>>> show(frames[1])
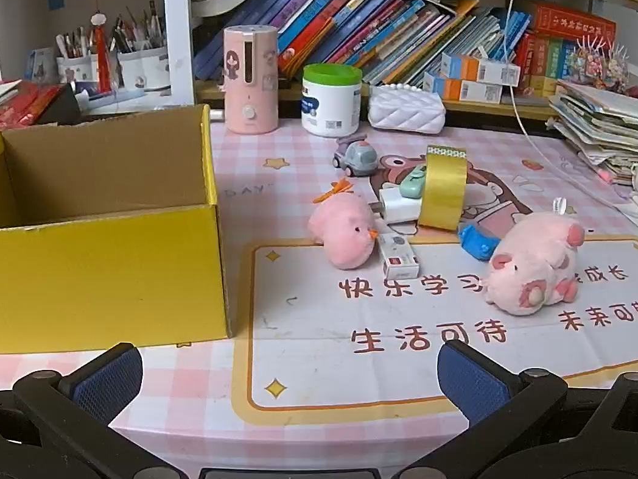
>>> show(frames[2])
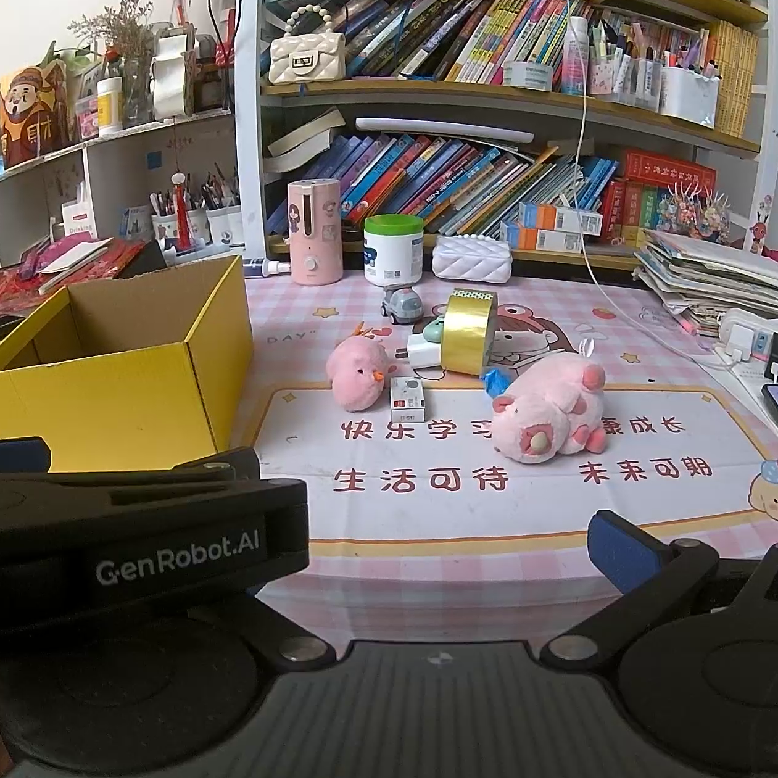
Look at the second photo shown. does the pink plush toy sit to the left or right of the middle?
right
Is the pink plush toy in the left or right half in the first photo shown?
right
